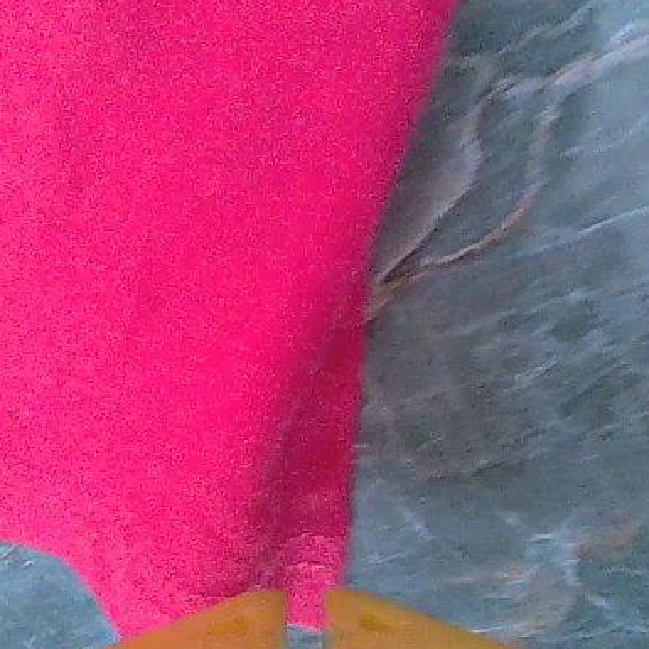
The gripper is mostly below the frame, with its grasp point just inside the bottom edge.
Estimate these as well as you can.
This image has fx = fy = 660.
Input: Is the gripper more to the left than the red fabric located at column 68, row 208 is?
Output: no
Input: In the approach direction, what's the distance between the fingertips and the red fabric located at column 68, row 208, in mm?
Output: 31 mm
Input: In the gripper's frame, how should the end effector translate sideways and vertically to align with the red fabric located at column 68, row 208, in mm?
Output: 35 mm to the left, 51 mm up
